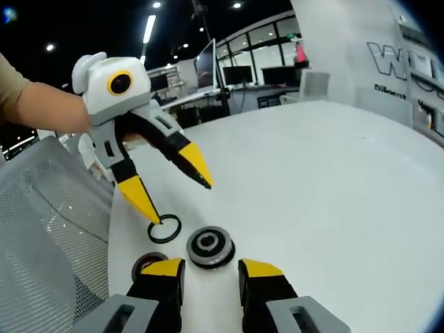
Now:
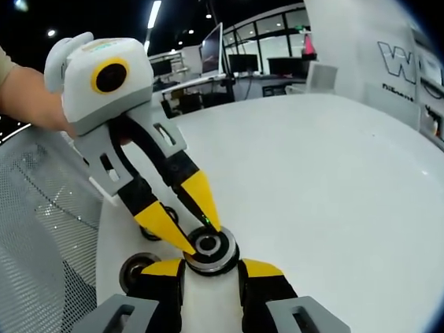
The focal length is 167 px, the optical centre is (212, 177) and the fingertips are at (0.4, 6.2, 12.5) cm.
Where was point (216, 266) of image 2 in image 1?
[215, 259]
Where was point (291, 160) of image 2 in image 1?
[283, 167]
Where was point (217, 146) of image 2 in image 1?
[215, 158]
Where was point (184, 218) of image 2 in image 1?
[187, 223]
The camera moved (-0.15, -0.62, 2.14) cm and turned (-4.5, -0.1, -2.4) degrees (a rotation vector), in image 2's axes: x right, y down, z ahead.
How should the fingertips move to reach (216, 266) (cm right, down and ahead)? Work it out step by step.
In image 1: (215, 259)
Lens distortion: noticeable, but triangulation still works here
Without the rotation = (215, 259) rotated by (4.5, 0.1, 2.4) degrees = (212, 243)
Shift in y = 243 - 266 = -23 px
Pixels from centre = 243 - 177 = 66 px
Depth = (focal length * move down - pixels from centre * move ahead) / shift = (167 * (-0.62) - 66 * 2.14) / (-23) = (-103.54 - 141.24) / (-23) = -244.78 / (-23) = 10.6 cm
Right of the camera ≈ 0.3 cm
Down from the camera ≈ 6.2 cm
From the fingertips = (right, down, depth) - fingertips = (0.3, 6.2, 10.6) - (0.4, 6.2, 12.5) = (-0.1, 0.0, -1.9) cm
If I closed now, would that point be between the fingertips? yes
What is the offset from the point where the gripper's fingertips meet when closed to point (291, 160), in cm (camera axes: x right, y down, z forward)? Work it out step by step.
In image 1: (283, 167)
Lens distortion: small
Without the rotation = (283, 167) rotated by (4.5, 0.1, 2.4) degrees = (284, 157)
Shift in x = 284 - 291 = -7 px, too small to triangulate
Depth ≈ 23.1 cm
Right of the camera ≈ 12.0 cm
Down from the camera ≈ -2.6 cm
From the fingertips = (right, down, depth) - fingertips = (12.0, -2.6, 23.1) - (0.4, 6.2, 12.5) = (11.6, -8.8, 10.6) cm
If I closed now, would that point be between the fingertips? no
